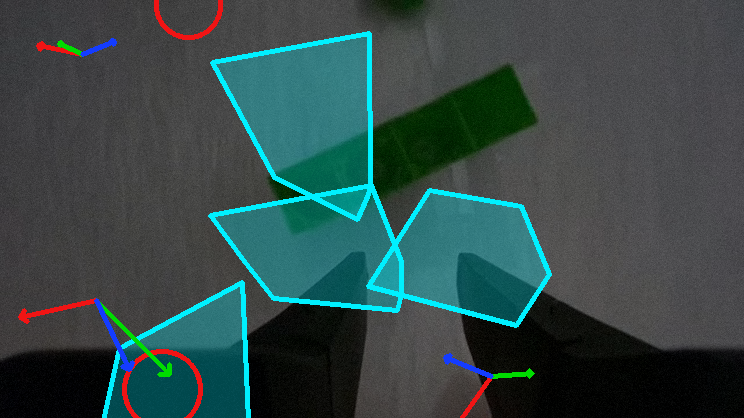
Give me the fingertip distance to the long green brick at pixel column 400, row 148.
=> approx 83 millimetres
